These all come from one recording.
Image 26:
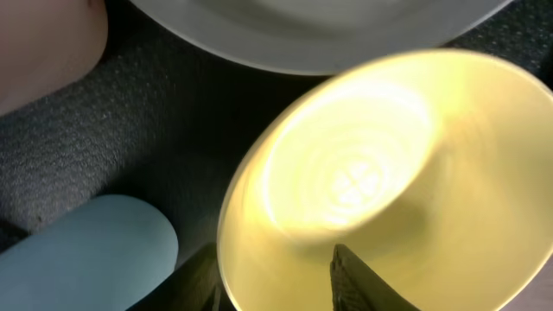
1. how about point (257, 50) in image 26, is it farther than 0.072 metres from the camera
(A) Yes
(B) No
(A) Yes
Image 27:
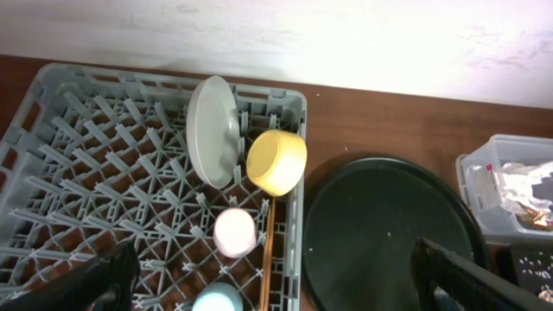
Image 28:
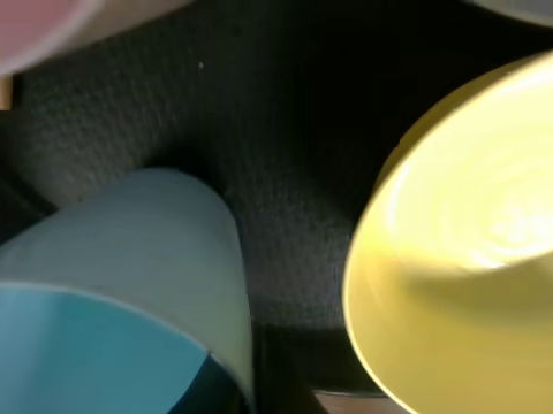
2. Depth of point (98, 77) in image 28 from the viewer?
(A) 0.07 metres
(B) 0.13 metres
(B) 0.13 metres
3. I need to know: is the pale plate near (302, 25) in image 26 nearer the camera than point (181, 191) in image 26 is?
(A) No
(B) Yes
(B) Yes
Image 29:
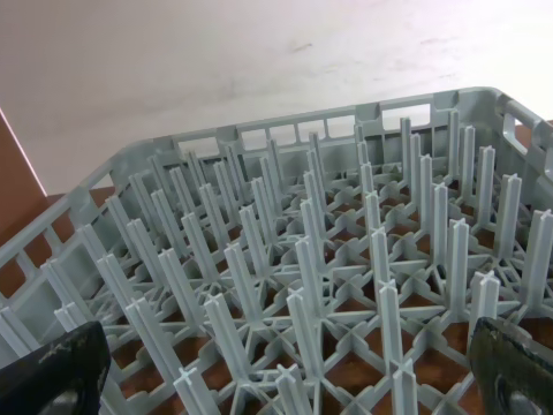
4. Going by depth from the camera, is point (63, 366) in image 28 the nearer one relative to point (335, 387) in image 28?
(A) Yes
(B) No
(A) Yes
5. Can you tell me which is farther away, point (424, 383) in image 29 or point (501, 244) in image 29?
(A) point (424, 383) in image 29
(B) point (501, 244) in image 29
(B) point (501, 244) in image 29
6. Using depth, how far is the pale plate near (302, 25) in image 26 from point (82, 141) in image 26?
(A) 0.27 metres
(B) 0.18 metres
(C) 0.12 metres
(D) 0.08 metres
(C) 0.12 metres
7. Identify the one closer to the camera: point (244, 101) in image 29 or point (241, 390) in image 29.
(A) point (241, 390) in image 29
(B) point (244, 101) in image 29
(A) point (241, 390) in image 29
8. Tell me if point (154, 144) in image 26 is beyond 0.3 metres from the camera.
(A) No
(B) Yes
(A) No
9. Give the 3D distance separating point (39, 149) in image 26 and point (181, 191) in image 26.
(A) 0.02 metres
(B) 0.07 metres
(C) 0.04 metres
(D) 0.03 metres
(B) 0.07 metres
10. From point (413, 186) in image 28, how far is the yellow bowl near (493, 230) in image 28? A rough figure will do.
0.03 metres
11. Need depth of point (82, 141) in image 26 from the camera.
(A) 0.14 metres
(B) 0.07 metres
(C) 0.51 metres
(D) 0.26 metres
(A) 0.14 metres
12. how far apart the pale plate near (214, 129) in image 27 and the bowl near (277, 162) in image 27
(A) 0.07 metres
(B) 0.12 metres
(B) 0.12 metres
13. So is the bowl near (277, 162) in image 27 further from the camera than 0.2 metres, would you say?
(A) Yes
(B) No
(A) Yes
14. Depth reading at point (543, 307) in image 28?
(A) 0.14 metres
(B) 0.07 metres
(A) 0.14 metres
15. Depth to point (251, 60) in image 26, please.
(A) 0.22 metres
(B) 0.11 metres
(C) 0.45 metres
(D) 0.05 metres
(B) 0.11 metres
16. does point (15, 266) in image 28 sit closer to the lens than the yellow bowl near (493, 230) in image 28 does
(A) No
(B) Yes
(B) Yes
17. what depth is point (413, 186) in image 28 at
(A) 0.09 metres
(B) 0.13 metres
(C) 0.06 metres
(B) 0.13 metres
